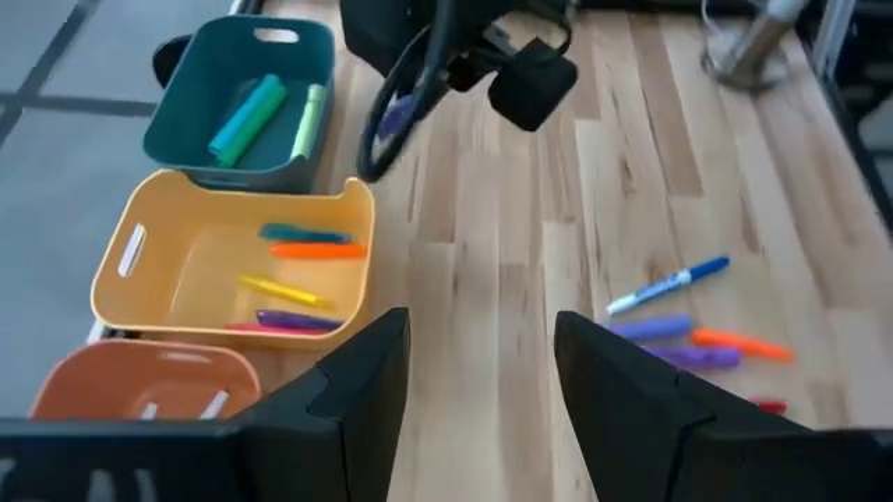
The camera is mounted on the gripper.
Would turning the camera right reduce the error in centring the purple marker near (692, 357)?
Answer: Yes
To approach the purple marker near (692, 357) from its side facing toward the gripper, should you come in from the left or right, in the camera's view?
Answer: Left
